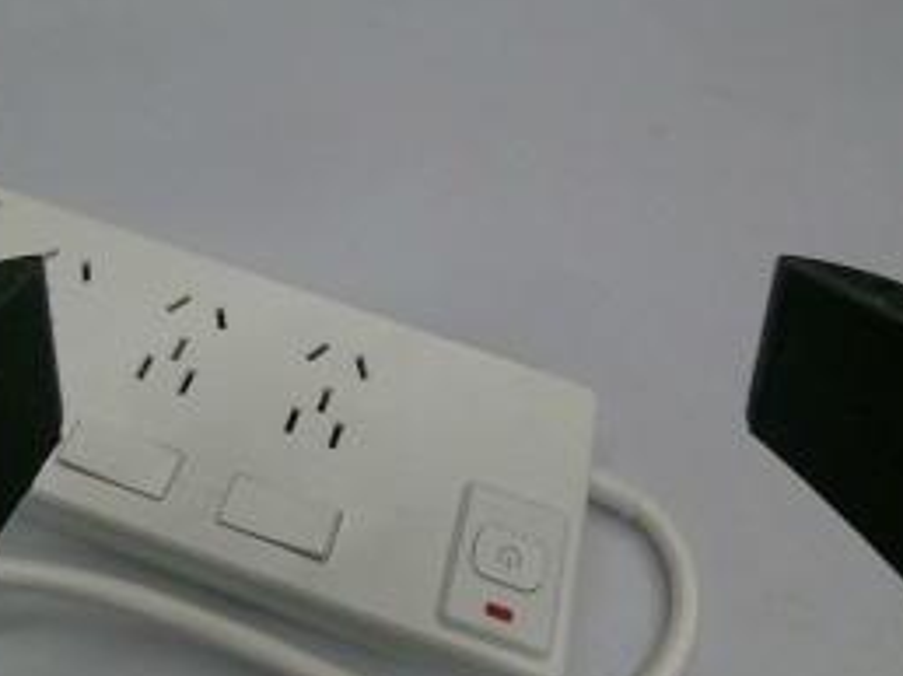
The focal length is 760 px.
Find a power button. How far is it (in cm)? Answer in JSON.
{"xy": [505, 551], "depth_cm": 19.1}
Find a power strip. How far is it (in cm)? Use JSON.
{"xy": [309, 457], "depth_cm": 20.1}
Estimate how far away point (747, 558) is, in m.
0.225
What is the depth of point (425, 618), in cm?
18.1
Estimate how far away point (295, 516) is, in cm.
18.9
